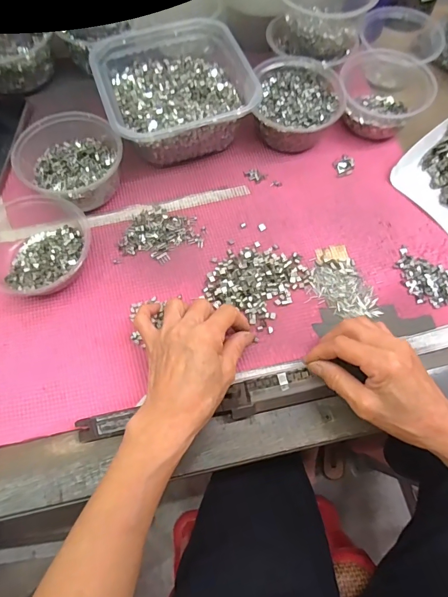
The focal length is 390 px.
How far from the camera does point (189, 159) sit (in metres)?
0.49

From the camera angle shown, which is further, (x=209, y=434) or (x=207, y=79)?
(x=207, y=79)

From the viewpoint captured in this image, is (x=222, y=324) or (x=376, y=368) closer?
(x=376, y=368)

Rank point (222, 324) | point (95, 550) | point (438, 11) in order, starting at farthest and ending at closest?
point (438, 11), point (222, 324), point (95, 550)

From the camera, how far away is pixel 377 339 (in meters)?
0.33

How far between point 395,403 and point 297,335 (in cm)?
12.0

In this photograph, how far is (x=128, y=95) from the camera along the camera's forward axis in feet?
1.54

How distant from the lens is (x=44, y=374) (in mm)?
380

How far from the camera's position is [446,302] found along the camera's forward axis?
409mm

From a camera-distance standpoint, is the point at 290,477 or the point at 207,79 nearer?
the point at 207,79

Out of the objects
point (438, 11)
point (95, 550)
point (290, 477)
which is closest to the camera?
point (95, 550)

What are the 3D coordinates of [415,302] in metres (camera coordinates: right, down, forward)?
(0.202, 0.004, 0.412)

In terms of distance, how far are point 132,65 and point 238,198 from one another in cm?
21.5

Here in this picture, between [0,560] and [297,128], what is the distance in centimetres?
96.8

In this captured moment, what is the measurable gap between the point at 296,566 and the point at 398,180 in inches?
19.85

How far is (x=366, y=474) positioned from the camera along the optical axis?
0.98 meters

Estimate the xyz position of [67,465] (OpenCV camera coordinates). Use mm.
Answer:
(-144, 154, 357)

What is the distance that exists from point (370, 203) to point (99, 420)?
38.1 cm

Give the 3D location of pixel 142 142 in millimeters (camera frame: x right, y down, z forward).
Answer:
(-91, -174, 433)

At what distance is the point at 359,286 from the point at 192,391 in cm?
21.8

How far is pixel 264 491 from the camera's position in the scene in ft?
1.76

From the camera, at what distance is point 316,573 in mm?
505

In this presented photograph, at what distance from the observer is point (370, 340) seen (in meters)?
0.33
